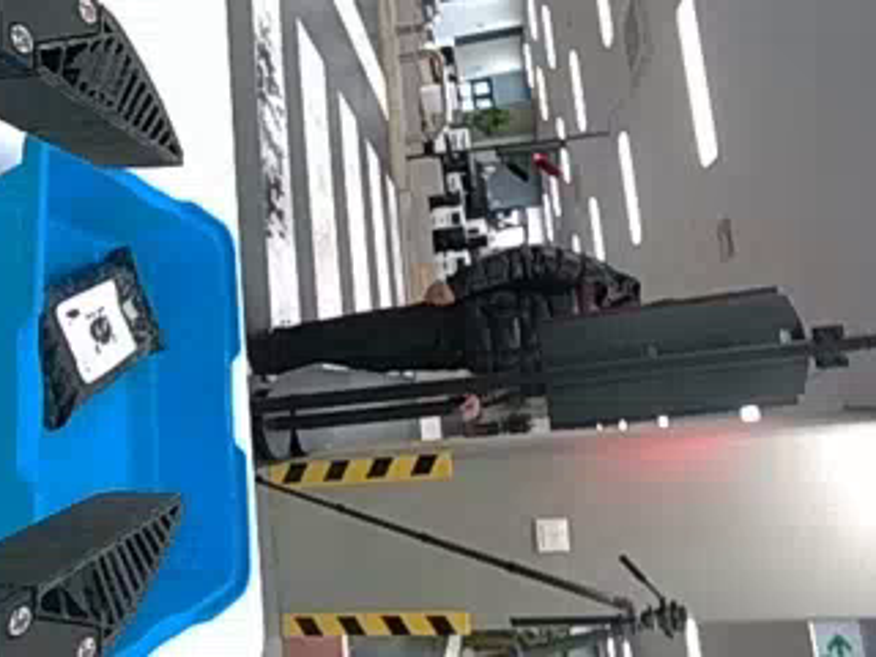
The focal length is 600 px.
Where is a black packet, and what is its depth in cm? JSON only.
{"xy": [99, 327], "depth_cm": 41.1}
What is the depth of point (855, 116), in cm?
278.8
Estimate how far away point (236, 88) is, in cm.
265.8
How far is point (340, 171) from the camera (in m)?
4.30
